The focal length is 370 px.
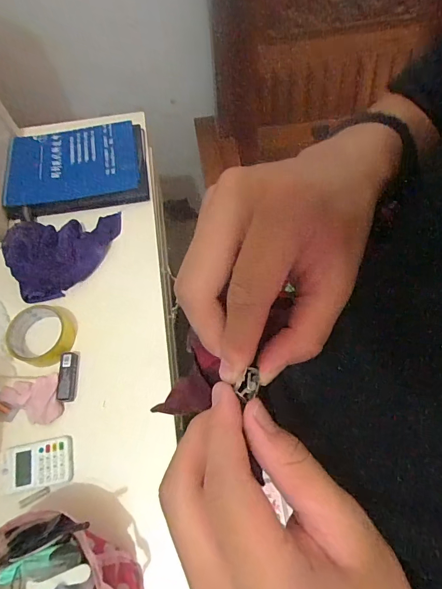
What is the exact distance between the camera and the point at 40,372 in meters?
0.559

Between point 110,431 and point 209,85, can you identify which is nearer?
point 110,431

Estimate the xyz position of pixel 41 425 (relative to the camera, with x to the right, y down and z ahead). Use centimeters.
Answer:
(-24.8, 18.1, 51.8)

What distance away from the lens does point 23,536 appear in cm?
41.7

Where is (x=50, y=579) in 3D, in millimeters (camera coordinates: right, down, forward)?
(-172, 286, 382)

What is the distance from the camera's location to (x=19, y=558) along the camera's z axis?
1.317 feet

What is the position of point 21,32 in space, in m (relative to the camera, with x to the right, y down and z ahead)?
(-0.410, -0.539, 0.752)

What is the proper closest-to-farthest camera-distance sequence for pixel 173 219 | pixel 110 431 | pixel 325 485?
pixel 325 485, pixel 110 431, pixel 173 219

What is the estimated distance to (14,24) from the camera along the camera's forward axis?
0.734 m

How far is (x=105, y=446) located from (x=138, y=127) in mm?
559

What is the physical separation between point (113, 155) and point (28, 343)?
0.356 m

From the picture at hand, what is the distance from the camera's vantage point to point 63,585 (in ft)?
1.236

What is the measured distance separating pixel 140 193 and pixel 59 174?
149mm

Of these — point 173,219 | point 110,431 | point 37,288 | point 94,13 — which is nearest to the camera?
point 110,431

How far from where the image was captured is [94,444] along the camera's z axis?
512 millimetres

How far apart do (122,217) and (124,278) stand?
107mm

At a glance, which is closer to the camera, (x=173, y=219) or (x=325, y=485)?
(x=325, y=485)

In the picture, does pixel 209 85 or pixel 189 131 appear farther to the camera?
pixel 189 131

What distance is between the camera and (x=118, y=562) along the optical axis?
0.425 metres

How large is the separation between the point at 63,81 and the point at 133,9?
0.236 metres

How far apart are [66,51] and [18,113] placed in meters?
0.194

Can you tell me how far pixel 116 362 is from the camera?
56.6 centimetres

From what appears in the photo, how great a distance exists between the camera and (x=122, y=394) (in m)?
0.548
